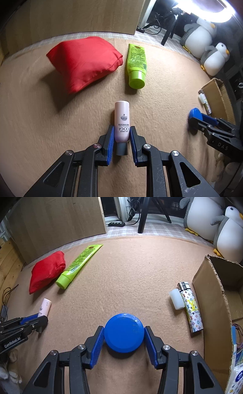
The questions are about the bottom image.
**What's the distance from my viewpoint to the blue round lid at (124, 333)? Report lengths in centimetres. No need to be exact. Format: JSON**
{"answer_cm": 11}

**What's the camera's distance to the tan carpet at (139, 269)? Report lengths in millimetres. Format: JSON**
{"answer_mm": 180}

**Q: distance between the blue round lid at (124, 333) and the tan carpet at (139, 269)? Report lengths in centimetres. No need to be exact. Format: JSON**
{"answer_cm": 12}

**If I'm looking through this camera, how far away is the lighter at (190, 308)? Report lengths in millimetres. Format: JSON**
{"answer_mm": 117}

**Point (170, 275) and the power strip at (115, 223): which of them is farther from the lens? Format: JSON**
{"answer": "power strip at (115, 223)"}

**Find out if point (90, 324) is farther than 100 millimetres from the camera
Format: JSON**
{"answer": true}

